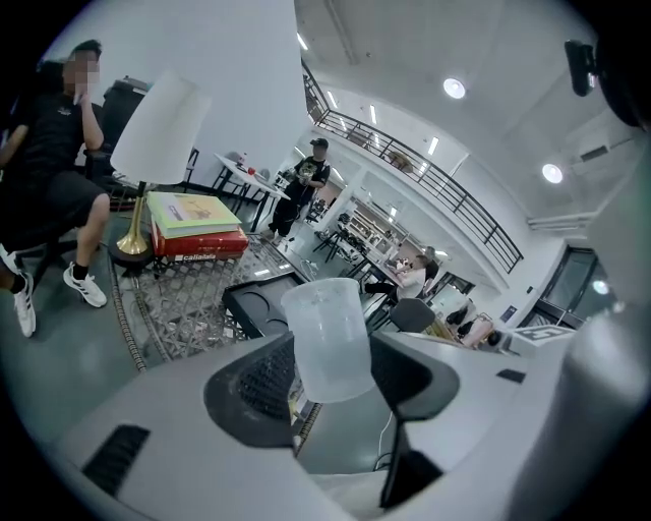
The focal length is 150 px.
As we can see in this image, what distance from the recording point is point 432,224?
3.689 meters

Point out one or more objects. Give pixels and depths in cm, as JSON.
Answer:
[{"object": "cup", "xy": [327, 337], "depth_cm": 8.6}, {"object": "tray", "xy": [254, 303], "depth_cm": 36.4}]

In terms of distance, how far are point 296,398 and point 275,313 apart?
208 mm

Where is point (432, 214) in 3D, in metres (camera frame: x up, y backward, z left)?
(1.177, -3.404, -2.717)

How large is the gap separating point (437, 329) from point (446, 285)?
2644mm

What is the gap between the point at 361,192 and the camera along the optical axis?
417.1cm

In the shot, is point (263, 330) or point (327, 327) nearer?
point (327, 327)

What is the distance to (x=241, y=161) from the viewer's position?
4.472 feet

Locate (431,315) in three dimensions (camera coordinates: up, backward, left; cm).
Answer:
(-58.2, -136.5, -109.0)

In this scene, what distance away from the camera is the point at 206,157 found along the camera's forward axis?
1624mm

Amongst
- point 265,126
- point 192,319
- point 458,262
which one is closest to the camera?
point 192,319

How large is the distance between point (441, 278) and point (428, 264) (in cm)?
373.8

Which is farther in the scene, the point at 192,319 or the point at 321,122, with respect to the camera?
the point at 321,122

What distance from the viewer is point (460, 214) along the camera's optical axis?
323.9cm

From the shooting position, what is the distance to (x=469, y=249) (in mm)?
3156

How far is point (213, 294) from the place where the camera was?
1.103 feet

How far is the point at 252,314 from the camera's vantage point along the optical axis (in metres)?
0.329

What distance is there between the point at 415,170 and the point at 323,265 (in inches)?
145.27
